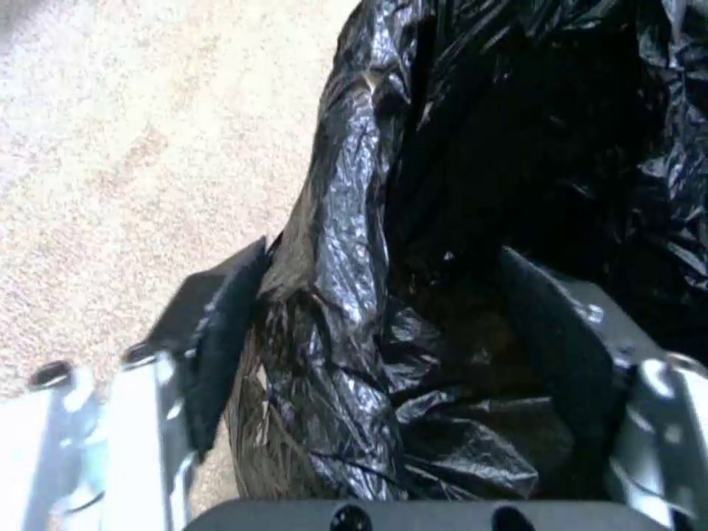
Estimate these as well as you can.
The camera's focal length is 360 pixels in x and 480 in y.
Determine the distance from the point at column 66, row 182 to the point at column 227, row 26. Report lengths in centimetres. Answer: 20.4 cm.
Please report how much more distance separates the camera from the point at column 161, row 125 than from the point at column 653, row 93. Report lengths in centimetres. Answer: 18.7 cm.
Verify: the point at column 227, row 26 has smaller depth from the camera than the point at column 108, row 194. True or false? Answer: False.
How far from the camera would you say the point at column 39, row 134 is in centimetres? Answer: 31.2 cm.
